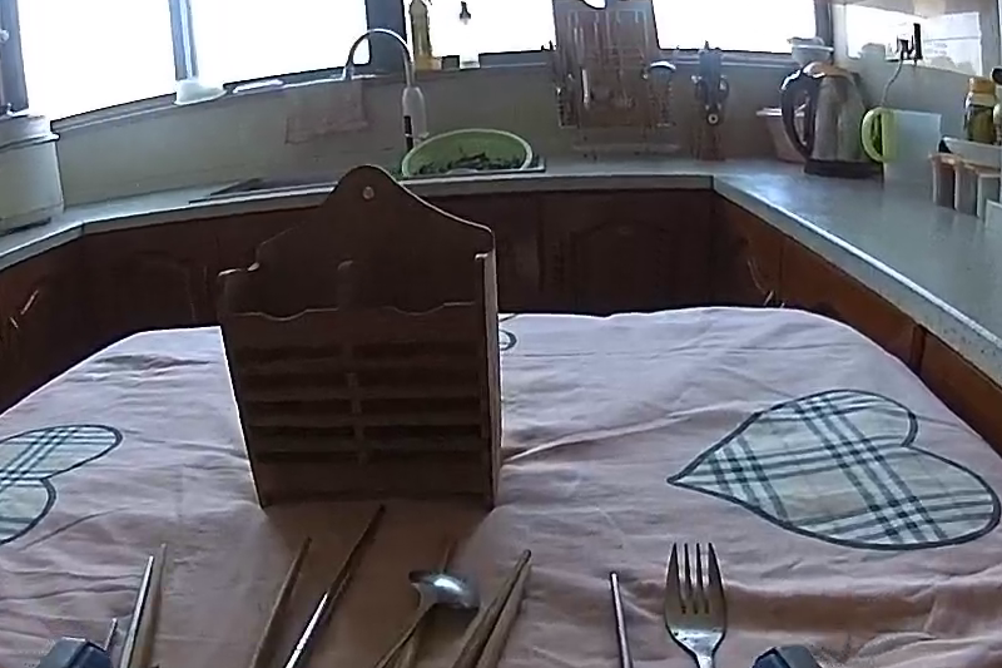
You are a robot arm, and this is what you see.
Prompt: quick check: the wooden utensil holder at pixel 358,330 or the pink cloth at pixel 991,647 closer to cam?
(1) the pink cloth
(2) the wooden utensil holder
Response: (1) the pink cloth

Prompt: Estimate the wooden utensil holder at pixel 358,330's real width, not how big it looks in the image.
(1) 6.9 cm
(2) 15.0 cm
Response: (2) 15.0 cm

